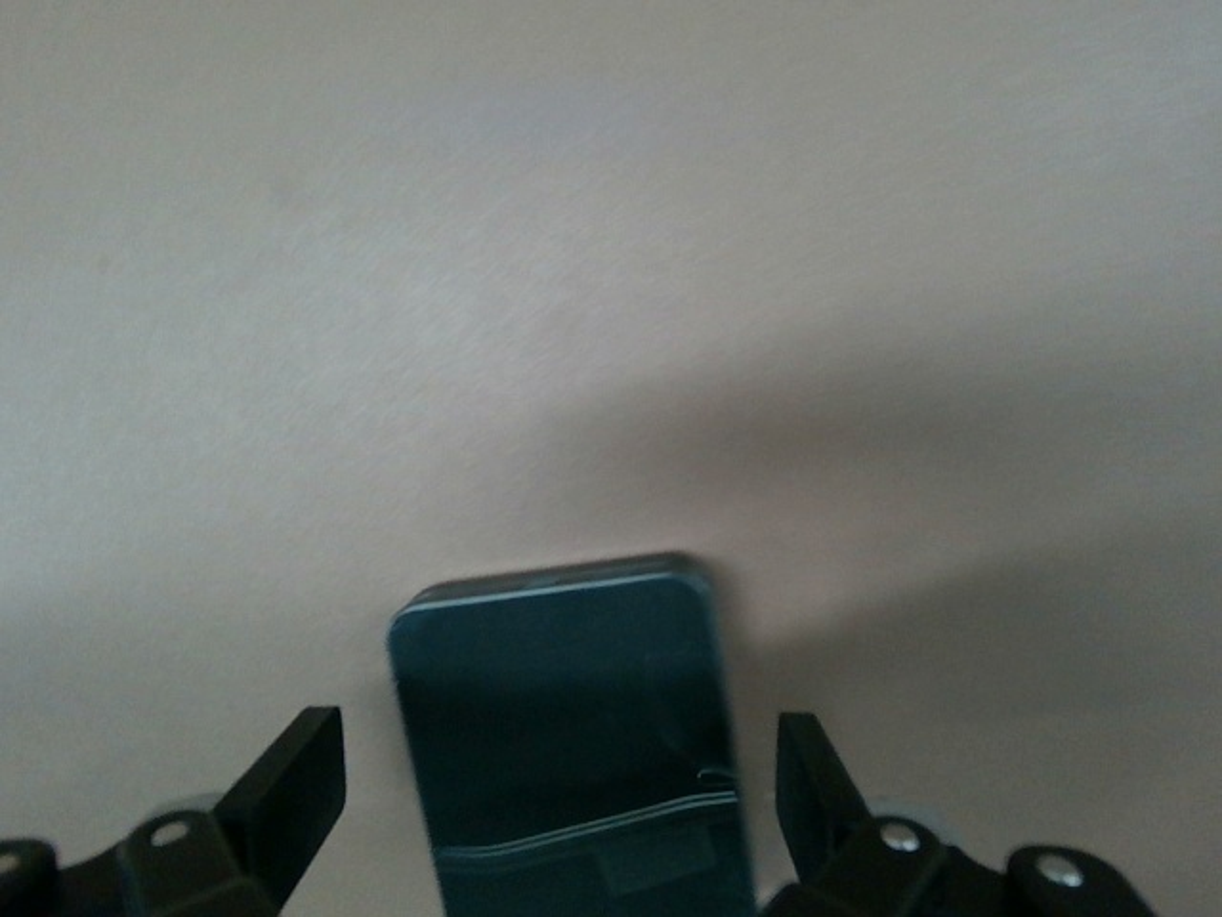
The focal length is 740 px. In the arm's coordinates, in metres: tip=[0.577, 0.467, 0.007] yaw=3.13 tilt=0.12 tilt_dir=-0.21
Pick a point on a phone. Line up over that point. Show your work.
Phone: at (566, 721)
Where the gripper would land: (567, 730)
Offset right in the picture ~ 0.001 m
Offset up in the picture ~ 0.005 m
Picture right, in the arm's axes = (cos(yaw), sin(yaw)) = (cos(3.13), sin(3.13)) = (-1.000, 0.012)
Picture up, in the arm's axes = (-sin(yaw), cos(yaw)) = (-0.012, -1.000)
Move = offset right * picture right + offset up * picture up = 0.001 * (-1.000, 0.012) + 0.005 * (-0.012, -1.000) = (-0.001, -0.005) m
Target = tip + move = (0.577, 0.467) + (-0.001, -0.005) = (0.576, 0.462) m
Distance to move = sqrt((-0.001)**2 + (-0.005)**2) = 0.005 m
Already lined up (within 0.02 m)? 0.005 < 0.02, so yes
